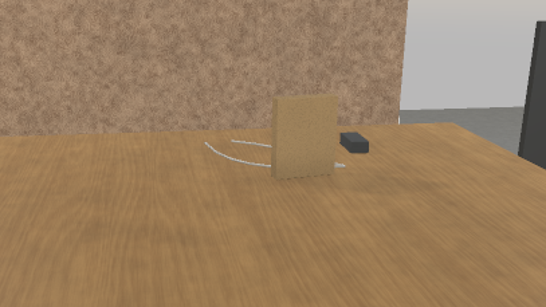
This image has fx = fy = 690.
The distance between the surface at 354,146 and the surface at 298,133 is 181 millimetres.
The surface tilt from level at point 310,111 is 90°.
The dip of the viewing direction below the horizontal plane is 15°.
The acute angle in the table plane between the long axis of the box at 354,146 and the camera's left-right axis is 79°.
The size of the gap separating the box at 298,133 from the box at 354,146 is 108 millimetres.
